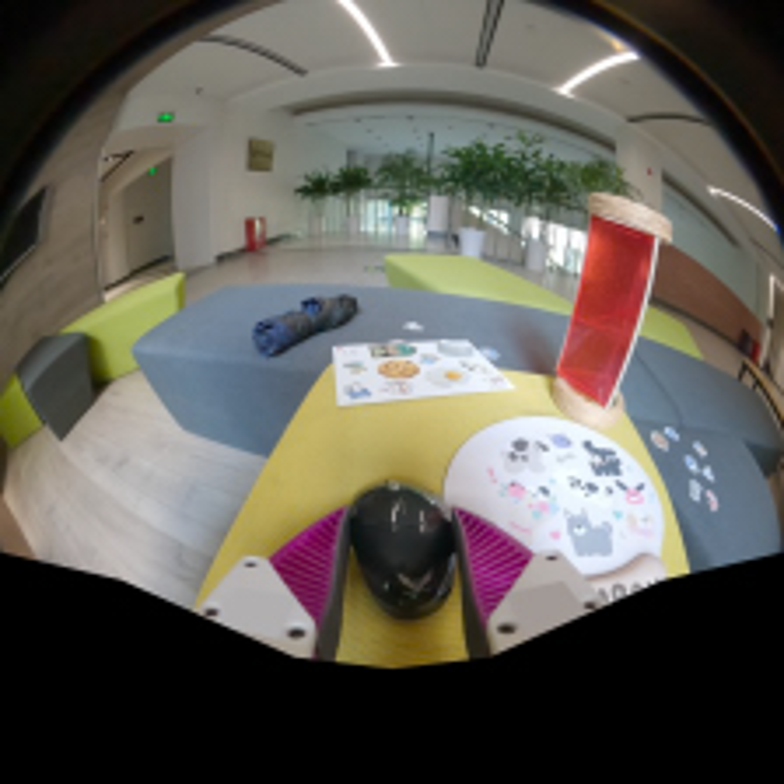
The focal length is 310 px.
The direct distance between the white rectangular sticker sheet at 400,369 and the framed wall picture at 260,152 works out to 6154 millimetres.
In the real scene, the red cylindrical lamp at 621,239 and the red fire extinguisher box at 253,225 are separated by 5570 millimetres, point to point.
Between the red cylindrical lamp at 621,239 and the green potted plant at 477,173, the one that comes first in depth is the red cylindrical lamp.
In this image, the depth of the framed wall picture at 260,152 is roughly 3909 millimetres.
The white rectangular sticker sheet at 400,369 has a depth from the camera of 385 millimetres.
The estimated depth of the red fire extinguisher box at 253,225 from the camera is 4316 millimetres.
